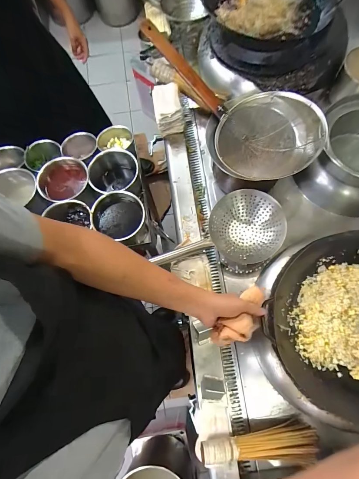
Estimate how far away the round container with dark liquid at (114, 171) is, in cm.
80.3
